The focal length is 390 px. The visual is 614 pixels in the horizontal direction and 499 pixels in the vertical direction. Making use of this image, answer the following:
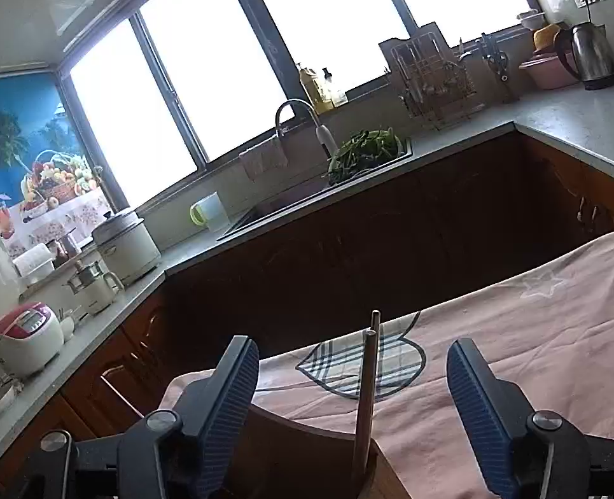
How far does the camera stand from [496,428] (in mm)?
72

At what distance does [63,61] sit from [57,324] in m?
1.89

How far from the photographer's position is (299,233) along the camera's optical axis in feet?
4.44

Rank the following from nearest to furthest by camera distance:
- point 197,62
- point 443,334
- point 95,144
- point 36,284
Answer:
point 443,334
point 36,284
point 197,62
point 95,144

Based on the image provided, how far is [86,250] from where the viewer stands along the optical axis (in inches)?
72.47

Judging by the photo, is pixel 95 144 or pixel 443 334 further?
pixel 95 144

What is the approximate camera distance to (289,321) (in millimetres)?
1508

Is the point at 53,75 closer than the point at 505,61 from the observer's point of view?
No

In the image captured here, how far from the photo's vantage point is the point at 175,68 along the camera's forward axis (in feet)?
6.51

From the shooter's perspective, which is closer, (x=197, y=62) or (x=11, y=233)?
(x=11, y=233)

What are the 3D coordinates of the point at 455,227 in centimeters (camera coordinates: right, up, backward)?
(48.4, 7.1, -122.1)

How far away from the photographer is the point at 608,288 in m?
0.34

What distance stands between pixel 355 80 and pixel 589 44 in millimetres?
1138

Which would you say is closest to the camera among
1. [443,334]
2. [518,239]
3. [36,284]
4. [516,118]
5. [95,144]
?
[443,334]

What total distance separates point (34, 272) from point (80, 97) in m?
1.31

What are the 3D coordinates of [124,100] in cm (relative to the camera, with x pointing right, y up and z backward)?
(-114.8, 90.2, -211.0)

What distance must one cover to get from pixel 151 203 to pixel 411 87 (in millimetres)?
1581

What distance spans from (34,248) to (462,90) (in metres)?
2.02

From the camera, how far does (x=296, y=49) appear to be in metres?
1.80

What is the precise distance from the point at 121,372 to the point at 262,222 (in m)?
0.73

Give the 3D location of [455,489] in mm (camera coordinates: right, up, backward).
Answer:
(113, -193, -255)

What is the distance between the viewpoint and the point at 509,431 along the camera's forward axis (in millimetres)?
69

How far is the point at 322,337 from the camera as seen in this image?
1.51m
